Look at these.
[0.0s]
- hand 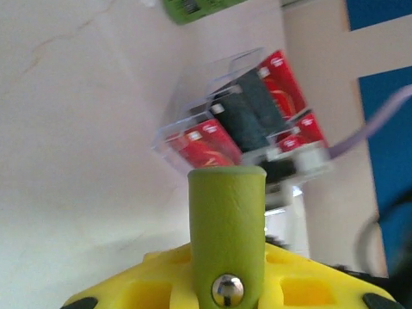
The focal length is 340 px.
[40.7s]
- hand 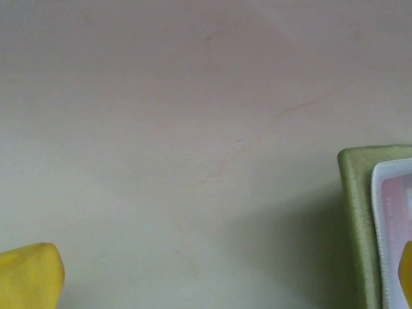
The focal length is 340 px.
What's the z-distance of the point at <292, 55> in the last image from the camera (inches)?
~5.8 inches.
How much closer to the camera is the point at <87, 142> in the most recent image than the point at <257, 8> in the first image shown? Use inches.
18.4 inches.
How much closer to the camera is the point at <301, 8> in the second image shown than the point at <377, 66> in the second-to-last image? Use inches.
21.4 inches.
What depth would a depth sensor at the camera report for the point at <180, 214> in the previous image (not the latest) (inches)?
~13.3 inches.
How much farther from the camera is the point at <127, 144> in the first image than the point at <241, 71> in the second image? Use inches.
5.8 inches.
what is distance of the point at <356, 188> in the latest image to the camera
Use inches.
~4.2 inches.
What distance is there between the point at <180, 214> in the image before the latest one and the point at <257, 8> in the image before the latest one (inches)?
~17.1 inches.
